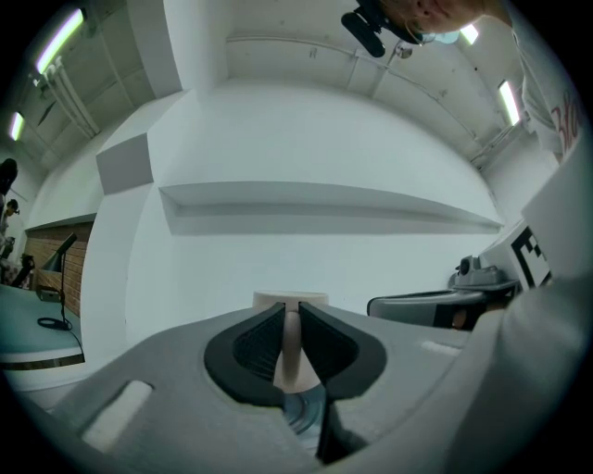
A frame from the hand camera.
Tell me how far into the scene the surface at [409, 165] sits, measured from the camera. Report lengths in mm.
That's 721 millimetres.
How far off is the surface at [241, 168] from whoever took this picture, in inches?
Its depth is about 19.6 inches.
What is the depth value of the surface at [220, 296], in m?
I'd estimate 0.481 metres.
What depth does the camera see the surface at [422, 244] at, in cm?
I'd say 70.4 centimetres.
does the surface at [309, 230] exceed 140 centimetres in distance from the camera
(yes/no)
no
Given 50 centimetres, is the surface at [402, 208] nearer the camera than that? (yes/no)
no
